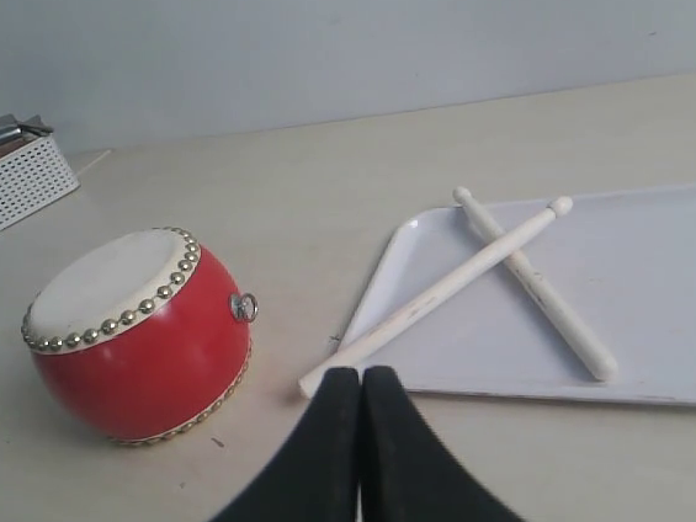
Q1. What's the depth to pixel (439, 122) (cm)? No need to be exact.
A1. 69 centimetres

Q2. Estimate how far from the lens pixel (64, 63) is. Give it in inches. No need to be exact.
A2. 38 inches

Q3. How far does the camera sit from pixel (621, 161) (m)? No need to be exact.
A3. 0.50 metres

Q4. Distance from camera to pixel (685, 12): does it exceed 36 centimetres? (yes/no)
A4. yes

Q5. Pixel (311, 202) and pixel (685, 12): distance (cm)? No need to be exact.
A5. 39 centimetres

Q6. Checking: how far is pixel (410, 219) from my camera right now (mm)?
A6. 519 millimetres

